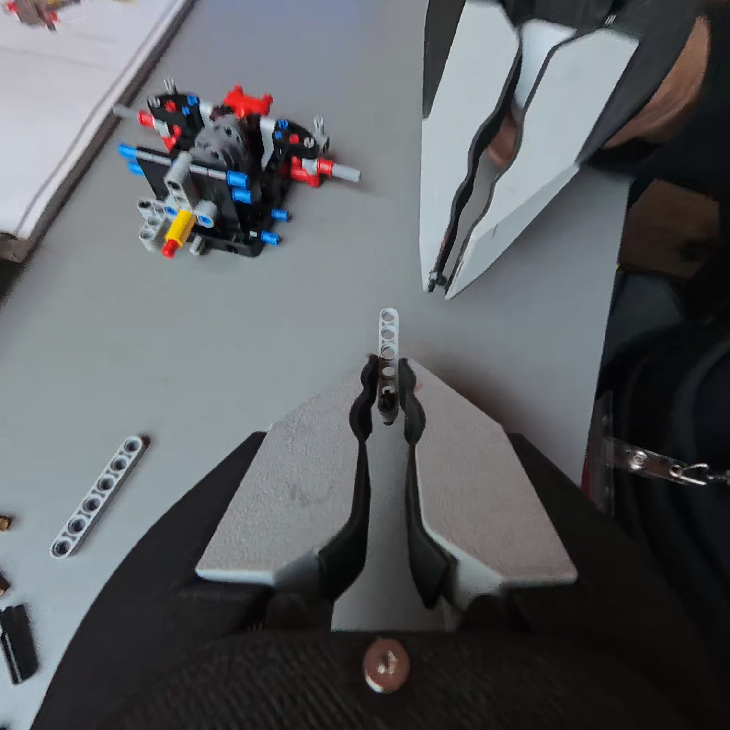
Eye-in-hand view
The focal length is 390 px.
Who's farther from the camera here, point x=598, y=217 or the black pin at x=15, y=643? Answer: Point x=598, y=217.
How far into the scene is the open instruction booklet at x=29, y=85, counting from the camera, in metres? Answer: 0.246 m.
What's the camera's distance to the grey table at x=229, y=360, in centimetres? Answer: 18.1 cm.
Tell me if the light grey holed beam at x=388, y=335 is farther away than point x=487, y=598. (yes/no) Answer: Yes.
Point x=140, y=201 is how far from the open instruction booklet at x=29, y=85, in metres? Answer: 0.124 m.
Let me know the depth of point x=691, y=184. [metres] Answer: 0.268 m.
